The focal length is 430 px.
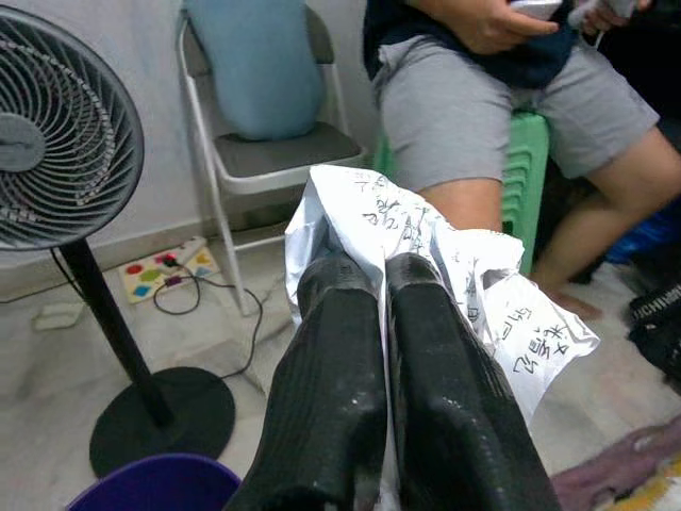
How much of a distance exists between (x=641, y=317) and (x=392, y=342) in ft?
3.809

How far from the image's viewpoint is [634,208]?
0.816 m

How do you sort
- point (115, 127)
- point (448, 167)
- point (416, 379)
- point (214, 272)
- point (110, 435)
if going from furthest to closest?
1. point (214, 272)
2. point (110, 435)
3. point (448, 167)
4. point (115, 127)
5. point (416, 379)

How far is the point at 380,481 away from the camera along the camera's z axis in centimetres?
6.8

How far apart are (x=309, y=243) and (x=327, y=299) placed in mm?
31

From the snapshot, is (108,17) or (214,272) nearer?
(108,17)

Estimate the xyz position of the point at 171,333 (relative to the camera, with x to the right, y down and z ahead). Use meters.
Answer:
(-0.440, 0.214, 1.128)

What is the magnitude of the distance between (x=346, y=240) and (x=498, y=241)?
0.043 meters

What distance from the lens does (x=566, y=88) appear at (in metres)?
0.717

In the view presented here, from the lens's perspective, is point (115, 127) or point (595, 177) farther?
point (595, 177)

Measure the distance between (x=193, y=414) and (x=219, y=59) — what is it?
2.804 feet

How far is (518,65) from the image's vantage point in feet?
2.219

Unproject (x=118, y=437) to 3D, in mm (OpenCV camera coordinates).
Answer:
(-450, 375, 876)

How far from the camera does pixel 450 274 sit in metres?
0.104

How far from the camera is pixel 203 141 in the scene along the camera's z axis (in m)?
1.139

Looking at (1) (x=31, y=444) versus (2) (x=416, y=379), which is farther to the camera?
(1) (x=31, y=444)

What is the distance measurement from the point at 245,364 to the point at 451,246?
100.3cm

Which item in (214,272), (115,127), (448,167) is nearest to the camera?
(115,127)

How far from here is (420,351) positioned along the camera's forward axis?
2.49 inches

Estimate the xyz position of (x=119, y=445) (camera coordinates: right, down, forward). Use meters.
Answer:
(-0.441, 0.387, 0.863)

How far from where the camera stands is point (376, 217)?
3.97 inches

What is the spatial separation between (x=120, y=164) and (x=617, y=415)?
104.2 centimetres

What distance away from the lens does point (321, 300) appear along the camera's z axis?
0.073 m
